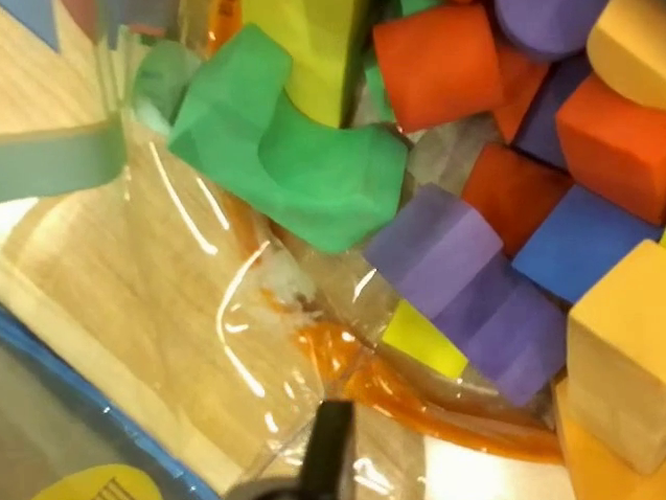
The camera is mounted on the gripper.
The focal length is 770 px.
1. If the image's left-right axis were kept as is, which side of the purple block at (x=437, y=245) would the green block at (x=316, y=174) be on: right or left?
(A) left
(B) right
(A)
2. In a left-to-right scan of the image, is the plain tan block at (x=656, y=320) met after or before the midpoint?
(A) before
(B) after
(B)
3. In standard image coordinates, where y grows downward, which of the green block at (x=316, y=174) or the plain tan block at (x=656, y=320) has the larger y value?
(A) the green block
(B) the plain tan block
(B)
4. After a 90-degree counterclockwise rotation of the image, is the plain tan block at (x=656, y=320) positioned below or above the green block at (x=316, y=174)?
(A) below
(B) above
(B)
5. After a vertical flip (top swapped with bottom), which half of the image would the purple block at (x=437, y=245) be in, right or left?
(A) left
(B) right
(B)
